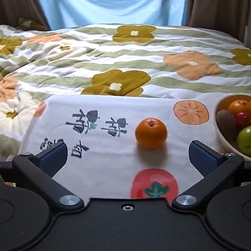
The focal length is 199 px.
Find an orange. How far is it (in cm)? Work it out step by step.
Pixel: (150, 133)
Endpoints: (134, 133), (167, 133)
Apparent size = 167 − 134 = 33 px
Real size ≈ 5.9 cm
Depth = focal length × real size / apparent size = 199 × 5.9 / 33 = 35.6 cm
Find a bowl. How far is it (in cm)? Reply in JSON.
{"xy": [220, 137], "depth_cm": 33.0}
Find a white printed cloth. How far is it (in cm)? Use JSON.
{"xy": [105, 116], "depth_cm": 42.6}
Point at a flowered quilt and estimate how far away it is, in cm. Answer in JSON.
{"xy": [105, 63], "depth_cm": 98.4}
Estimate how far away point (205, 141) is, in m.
0.366
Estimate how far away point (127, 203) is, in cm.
6.2
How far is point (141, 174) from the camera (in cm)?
31.7
